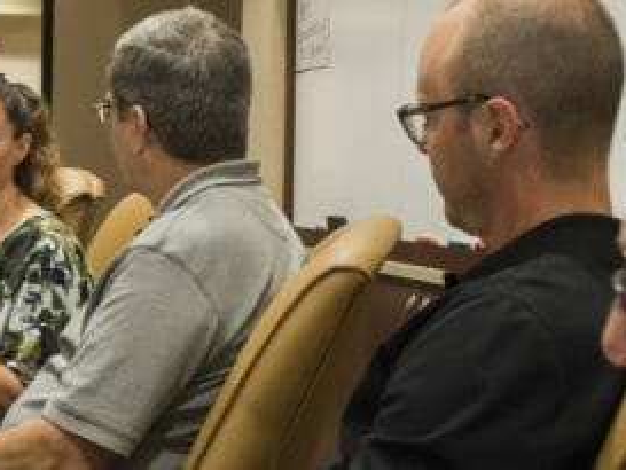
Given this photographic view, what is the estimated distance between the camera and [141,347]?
172 cm

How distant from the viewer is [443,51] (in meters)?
1.45

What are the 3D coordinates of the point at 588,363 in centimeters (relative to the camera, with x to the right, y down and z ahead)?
(23, 11, 122)

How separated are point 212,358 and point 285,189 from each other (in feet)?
9.03

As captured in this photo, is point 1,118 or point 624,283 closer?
point 624,283

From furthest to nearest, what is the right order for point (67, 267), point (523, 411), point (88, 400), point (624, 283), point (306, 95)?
point (306, 95) → point (67, 267) → point (88, 400) → point (523, 411) → point (624, 283)

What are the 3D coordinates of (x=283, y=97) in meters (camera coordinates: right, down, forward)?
(-0.10, -0.44, 4.58)

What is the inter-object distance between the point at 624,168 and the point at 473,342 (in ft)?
3.98

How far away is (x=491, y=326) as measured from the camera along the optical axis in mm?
1229

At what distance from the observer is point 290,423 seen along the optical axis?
5.25 ft

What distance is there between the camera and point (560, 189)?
141 cm

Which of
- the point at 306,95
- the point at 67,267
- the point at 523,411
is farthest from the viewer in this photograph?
the point at 306,95

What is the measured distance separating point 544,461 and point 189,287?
2.15 ft

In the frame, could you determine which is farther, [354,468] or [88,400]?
[88,400]

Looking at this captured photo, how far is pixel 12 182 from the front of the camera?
2.60m

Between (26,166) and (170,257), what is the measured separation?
965mm

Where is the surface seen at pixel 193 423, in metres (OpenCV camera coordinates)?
(-0.15, 0.24, 1.82)

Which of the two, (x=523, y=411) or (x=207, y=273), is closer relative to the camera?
(x=523, y=411)

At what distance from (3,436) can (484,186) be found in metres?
0.71

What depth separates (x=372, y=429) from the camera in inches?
51.0

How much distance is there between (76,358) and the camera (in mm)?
1777

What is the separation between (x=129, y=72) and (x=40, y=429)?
0.55 metres

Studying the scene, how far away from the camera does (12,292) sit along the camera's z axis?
230 centimetres
